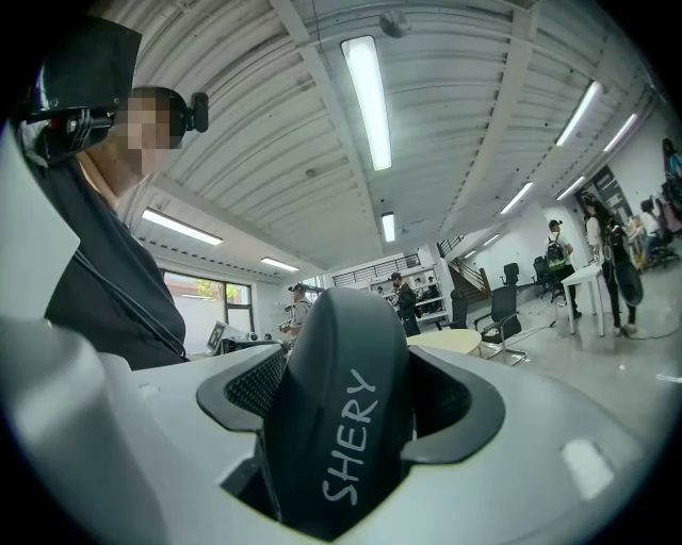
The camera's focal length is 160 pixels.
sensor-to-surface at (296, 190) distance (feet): 6.9
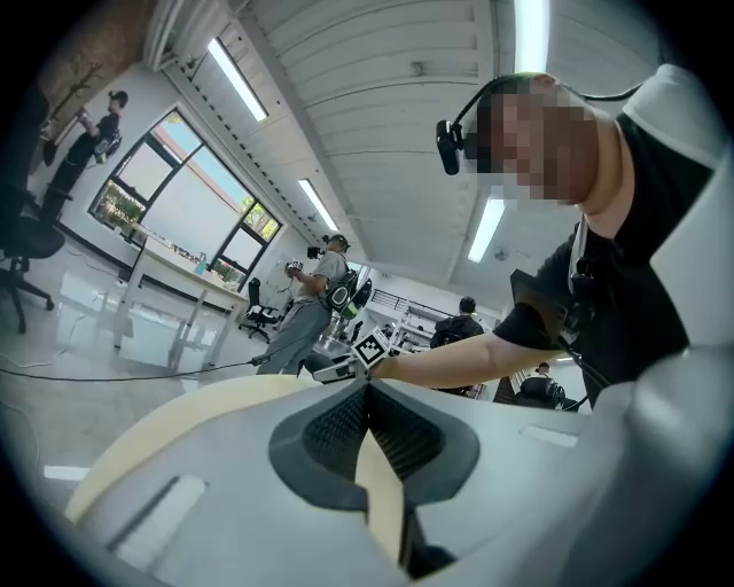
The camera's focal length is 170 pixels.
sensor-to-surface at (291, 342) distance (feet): 4.0
